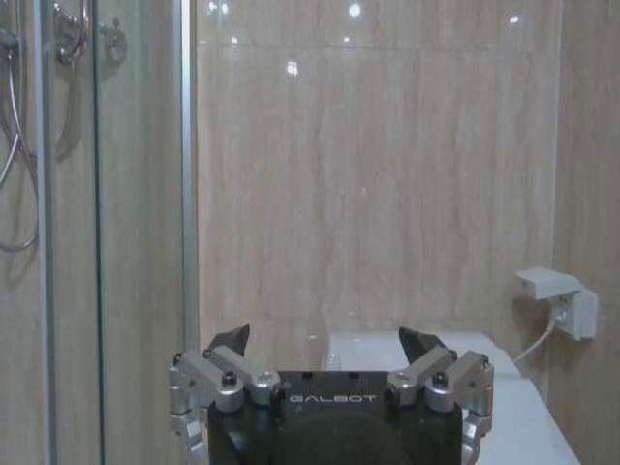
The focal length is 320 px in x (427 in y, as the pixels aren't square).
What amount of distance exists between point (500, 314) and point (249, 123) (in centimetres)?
84.8

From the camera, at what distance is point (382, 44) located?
90.2 cm

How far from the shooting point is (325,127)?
36.01 inches

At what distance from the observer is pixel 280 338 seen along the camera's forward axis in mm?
900

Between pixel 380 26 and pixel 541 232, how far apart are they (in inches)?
25.83

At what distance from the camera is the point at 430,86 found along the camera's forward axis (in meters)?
0.913

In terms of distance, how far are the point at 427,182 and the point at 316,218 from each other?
13.41 inches

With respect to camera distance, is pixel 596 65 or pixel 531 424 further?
pixel 596 65

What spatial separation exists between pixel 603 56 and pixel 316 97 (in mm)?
734

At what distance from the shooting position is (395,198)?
0.925 meters

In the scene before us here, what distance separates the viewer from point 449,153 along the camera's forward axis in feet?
3.034

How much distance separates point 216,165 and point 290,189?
8.68 inches

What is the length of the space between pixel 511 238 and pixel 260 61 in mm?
837

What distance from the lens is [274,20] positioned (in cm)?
89.3

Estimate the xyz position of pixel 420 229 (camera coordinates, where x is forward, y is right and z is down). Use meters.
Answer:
(0.926, 0.323, -0.012)

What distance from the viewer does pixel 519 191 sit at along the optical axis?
36.32 inches

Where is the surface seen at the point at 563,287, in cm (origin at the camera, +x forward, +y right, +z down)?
(79.3, 64.7, 10.2)

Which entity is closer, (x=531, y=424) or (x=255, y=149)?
(x=531, y=424)

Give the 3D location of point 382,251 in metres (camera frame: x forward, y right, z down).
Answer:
(0.923, 0.207, 0.037)

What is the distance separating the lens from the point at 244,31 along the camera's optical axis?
0.893 m

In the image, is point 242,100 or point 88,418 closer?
point 88,418
